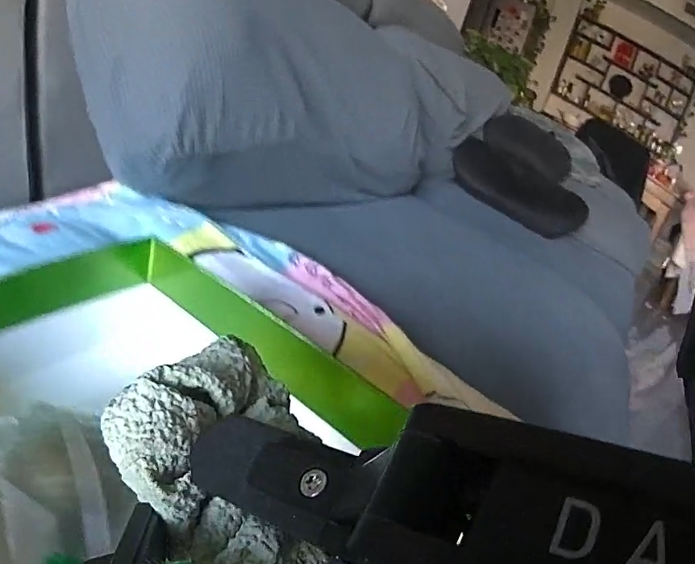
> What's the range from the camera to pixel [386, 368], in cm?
35.6
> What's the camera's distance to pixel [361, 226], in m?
0.646
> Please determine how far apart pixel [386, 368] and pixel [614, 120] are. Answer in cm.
463.7
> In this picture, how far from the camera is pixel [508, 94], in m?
1.467
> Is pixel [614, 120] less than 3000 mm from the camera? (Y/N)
N
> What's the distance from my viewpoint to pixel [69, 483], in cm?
13.0
